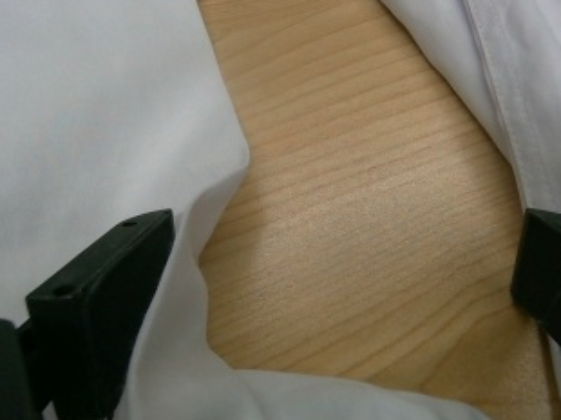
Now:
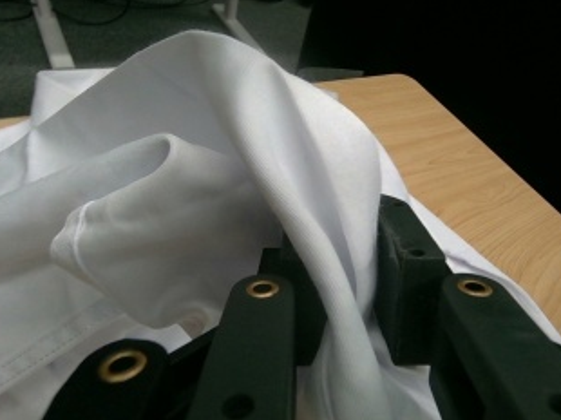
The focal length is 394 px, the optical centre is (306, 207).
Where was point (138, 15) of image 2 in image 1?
out of view
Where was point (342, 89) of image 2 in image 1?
out of view
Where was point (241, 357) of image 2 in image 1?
on the gripper
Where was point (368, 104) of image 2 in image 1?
out of view
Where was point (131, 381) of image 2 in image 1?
on the gripper
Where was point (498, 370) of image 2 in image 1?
on the gripper
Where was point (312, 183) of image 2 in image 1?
out of view
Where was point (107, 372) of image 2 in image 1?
on the gripper
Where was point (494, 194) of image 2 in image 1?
out of view
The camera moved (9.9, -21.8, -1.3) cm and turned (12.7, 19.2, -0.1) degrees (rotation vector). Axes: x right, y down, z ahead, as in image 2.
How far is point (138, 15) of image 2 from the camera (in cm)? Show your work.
Same point in image 1: out of view, so can't triangulate
Depth by eye: about 168.1 cm
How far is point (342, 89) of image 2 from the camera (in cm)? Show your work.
Same point in image 1: out of view, so can't triangulate
Depth by eye: about 52.8 cm
